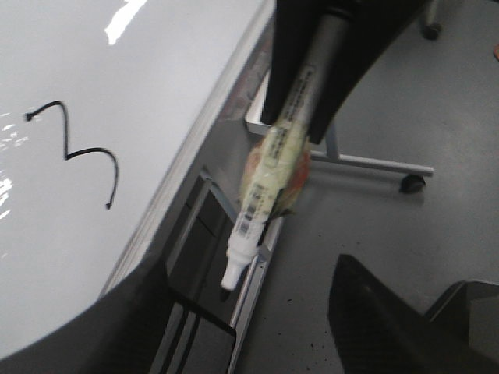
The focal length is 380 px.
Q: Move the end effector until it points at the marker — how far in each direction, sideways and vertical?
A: Slide 0.009 meters right and 0.011 meters up.
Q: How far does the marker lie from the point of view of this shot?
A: The camera is 0.163 meters from the marker.
